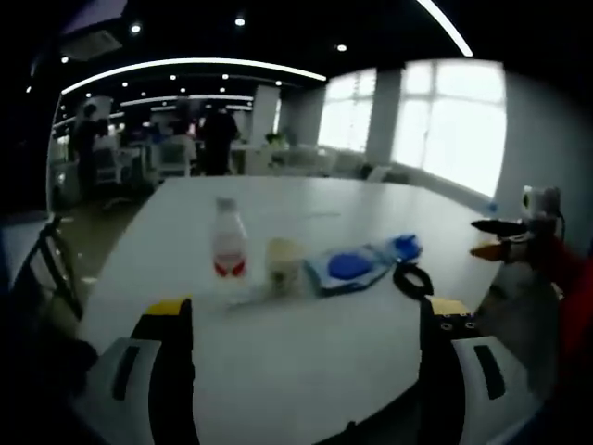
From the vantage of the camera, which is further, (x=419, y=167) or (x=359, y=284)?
(x=419, y=167)

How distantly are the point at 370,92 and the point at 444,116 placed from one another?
167.8 cm

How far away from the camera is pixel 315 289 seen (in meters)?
0.35

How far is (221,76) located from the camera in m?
4.04

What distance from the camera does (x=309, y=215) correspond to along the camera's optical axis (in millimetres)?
690

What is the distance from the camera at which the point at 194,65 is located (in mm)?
3207

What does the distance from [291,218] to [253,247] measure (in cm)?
22.2

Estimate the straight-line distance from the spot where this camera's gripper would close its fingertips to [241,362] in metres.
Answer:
0.17

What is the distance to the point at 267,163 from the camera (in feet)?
10.43

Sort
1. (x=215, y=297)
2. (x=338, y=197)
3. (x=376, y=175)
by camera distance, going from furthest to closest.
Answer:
(x=376, y=175), (x=338, y=197), (x=215, y=297)

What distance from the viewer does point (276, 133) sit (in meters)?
3.42

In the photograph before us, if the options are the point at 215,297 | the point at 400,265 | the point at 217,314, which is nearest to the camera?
the point at 217,314

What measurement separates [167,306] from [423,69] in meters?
3.50

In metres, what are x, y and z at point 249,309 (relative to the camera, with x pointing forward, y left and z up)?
(0.284, 0.088, -0.147)

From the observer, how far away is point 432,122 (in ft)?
6.88

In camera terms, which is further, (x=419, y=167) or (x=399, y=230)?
(x=419, y=167)

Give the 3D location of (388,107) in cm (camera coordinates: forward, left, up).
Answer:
(271.5, -141.1, 185.4)

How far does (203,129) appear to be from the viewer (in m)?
2.30

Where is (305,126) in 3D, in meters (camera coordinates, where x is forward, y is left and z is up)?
(5.185, -0.017, 2.584)

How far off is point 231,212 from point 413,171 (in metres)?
2.90

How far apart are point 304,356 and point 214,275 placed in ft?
0.73

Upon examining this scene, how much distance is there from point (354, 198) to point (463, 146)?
6.791 ft

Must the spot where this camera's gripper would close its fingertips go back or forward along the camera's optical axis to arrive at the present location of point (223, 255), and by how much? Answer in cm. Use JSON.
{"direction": "forward", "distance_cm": 12.0}

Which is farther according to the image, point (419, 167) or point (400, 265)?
point (419, 167)

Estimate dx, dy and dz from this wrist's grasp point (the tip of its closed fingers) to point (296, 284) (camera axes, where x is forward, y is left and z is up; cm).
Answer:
(20.9, 1.3, -6.7)

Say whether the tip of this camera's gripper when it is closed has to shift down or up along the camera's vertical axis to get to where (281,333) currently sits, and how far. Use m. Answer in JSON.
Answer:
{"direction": "down", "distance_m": 0.118}

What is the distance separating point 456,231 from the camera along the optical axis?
0.77 metres
